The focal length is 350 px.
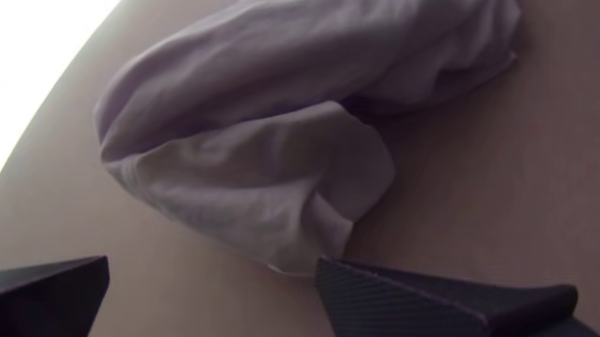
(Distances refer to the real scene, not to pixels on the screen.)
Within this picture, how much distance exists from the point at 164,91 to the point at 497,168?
239 mm

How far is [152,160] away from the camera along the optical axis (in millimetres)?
179

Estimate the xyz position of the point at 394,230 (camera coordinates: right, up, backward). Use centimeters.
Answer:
(6.9, -4.3, -24.2)

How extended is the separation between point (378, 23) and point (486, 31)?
119 millimetres

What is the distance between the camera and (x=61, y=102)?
14.92 inches

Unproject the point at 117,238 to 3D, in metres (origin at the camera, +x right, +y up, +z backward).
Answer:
(-0.163, -0.065, -0.282)

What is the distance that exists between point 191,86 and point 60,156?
0.910 feet

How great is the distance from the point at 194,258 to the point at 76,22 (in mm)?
500

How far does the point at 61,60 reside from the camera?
484 millimetres

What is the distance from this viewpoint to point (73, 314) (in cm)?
7.0

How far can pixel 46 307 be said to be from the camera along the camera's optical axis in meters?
0.06

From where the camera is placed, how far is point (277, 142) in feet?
0.57

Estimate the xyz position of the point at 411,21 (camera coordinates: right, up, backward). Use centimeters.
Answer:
(7.5, 9.1, -20.3)

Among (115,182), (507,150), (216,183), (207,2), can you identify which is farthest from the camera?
(207,2)

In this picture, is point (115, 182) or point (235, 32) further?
point (115, 182)

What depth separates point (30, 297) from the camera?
5.2cm

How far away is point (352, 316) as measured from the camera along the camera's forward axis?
90 mm

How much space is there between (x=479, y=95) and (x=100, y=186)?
0.36 metres

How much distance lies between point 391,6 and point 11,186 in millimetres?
472

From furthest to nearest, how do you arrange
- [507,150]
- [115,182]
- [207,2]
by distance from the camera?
[207,2], [115,182], [507,150]

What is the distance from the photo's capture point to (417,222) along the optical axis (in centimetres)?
24.0

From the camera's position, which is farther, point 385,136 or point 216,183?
point 385,136

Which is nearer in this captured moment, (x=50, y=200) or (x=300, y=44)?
(x=300, y=44)
